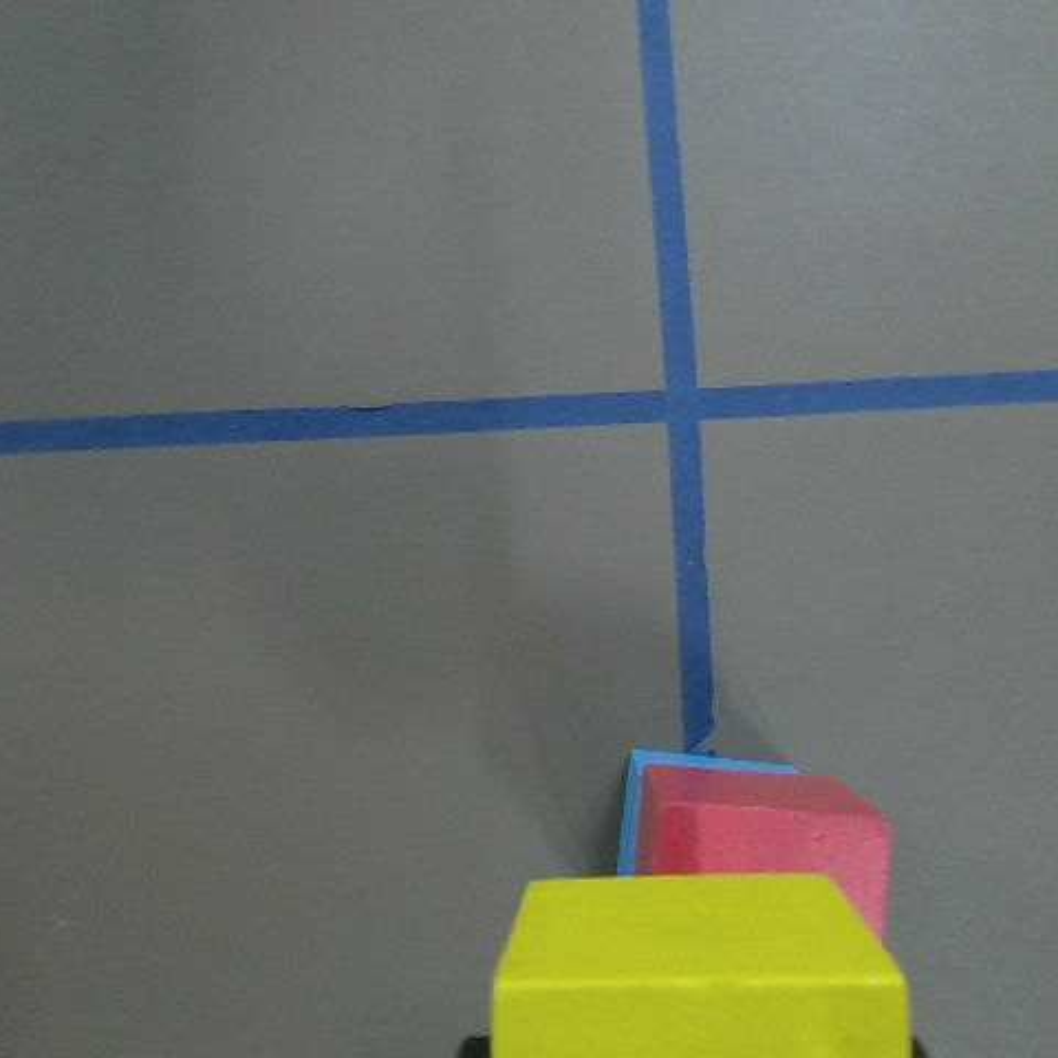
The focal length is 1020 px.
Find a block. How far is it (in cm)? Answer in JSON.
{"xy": [677, 964], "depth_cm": 13.6}
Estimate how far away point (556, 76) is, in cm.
31.7
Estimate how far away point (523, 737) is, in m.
0.31
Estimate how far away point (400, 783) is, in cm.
30.8
